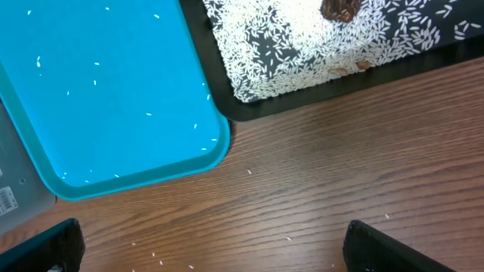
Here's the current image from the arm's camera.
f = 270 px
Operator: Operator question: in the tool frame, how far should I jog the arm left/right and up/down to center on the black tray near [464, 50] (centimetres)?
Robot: 19.5 cm to the right; 4.3 cm up
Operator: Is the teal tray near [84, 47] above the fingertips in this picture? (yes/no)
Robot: Yes
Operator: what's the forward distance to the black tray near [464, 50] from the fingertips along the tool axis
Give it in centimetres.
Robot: 14.9 cm
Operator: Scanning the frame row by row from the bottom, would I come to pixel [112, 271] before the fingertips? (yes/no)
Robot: Yes
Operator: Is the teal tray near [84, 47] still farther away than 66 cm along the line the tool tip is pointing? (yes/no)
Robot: No
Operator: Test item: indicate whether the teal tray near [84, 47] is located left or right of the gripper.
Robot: Left
